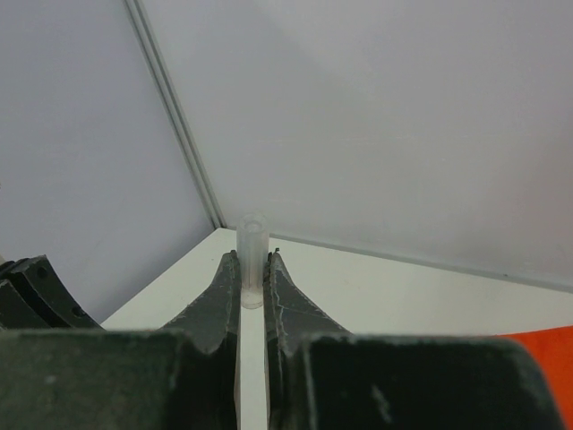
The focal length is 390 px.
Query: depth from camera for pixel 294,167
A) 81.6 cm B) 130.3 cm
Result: A
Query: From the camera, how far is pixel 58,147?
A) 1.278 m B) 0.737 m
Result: B
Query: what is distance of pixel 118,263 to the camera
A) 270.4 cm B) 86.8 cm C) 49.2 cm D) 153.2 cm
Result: B
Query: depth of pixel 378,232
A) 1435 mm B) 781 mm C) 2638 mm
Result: B
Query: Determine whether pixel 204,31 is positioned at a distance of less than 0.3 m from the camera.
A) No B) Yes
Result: A
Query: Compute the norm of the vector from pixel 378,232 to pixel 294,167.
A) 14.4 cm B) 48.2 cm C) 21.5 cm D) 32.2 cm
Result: C
